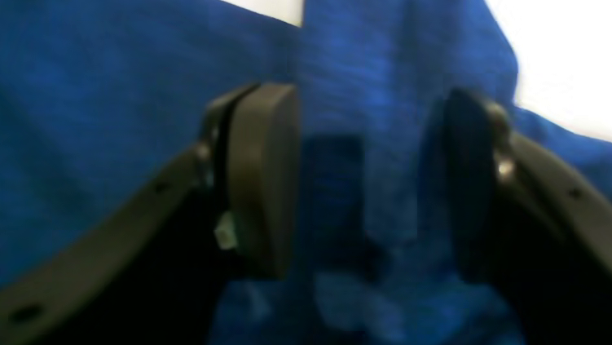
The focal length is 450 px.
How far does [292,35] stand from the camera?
0.422 feet

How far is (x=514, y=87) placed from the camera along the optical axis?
11.9 centimetres

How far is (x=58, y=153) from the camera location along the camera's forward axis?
0.16 meters

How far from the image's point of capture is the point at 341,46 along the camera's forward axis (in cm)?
12.2

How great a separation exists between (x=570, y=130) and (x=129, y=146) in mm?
141

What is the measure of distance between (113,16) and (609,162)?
0.515 ft

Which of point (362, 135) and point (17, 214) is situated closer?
point (362, 135)

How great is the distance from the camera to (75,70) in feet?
0.52

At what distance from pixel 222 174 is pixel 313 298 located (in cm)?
5.7

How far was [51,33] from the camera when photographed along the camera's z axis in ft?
0.52

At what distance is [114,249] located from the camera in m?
0.07

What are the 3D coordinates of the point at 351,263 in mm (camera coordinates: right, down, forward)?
(13, 25, 125)

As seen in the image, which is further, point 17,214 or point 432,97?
point 17,214

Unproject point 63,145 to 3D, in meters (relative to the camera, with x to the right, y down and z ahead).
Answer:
(-0.078, -0.009, 0.157)

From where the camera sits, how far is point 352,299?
0.410 ft

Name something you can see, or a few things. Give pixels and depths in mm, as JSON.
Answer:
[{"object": "t-shirt", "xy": [46, 109], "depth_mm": 158}]

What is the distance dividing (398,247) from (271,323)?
42 millimetres
